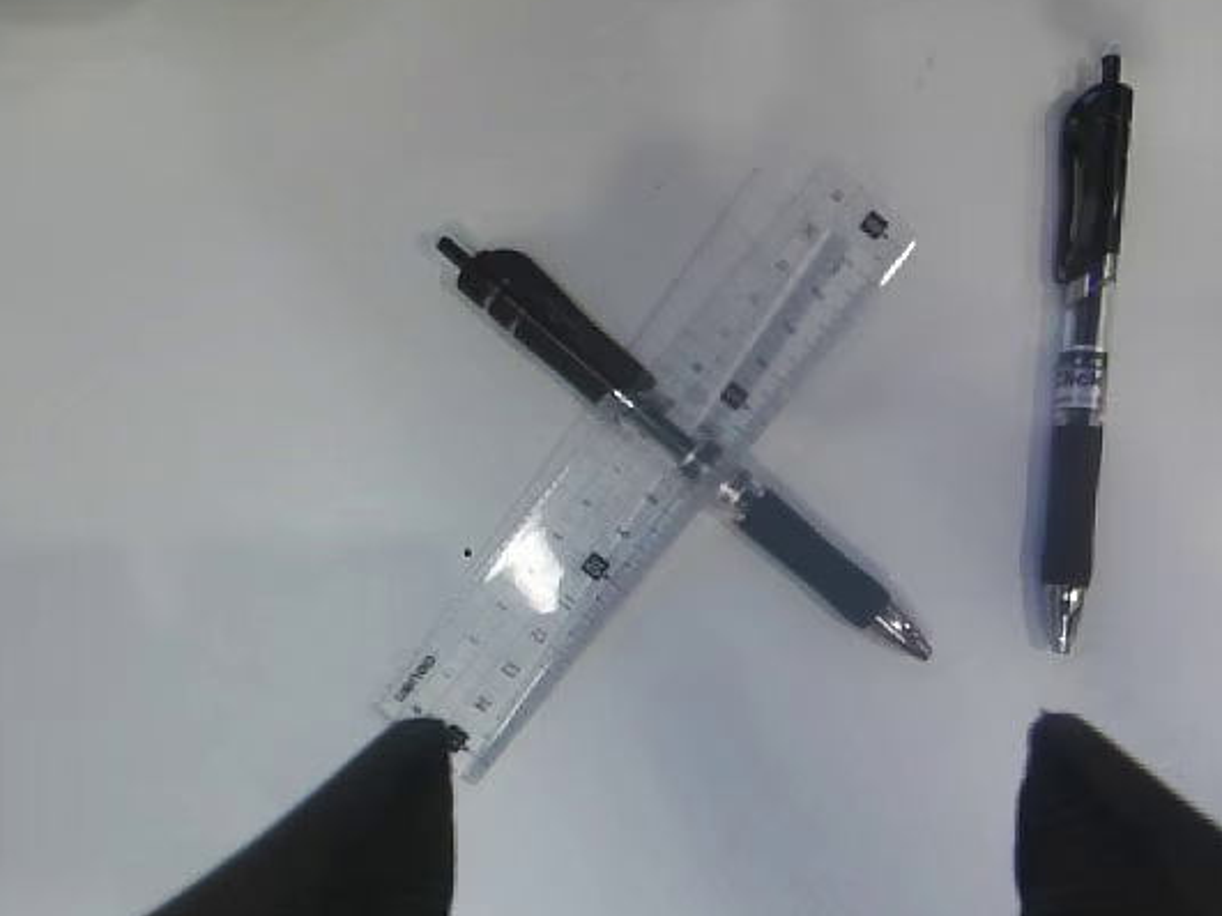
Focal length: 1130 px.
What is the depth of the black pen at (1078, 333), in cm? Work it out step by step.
Actual size ≈ 13.8 cm
Endpoints: (1053, 647), (1100, 80)
Size in pixels = √((1100 - 1053)² + (647 - 80)²) = 569 px
Distance from the camera = focal length × actual size / size in pixels = 1130 × 13.8 / 569 = 27.4 cm
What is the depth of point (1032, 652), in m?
0.272
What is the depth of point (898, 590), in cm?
27.0
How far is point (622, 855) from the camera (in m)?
0.258
